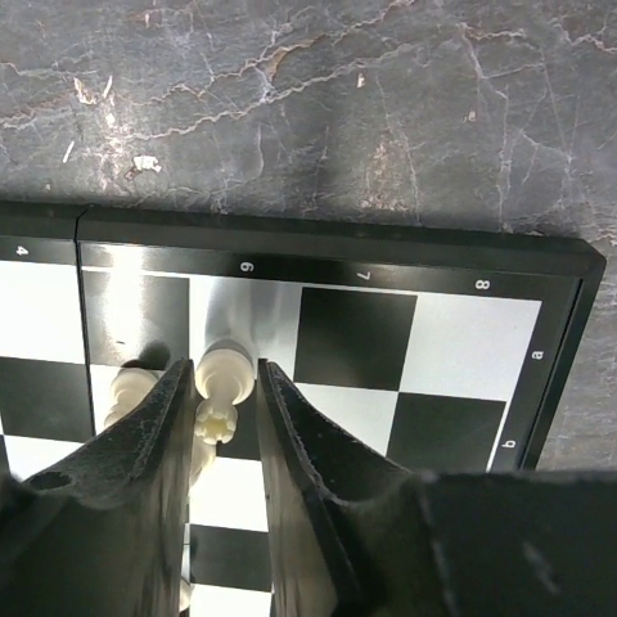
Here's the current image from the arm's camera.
**Question:** For someone facing the lens head-on, which arm, right or left, could reach the board at (x=417, y=324) without crossing their body? Return JSON.
**Answer:** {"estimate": "left"}

**Question:** If the camera panned right, would the board at (x=417, y=324)'s distance from the centre of the view grow? Return JSON.
**Answer:** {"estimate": "no"}

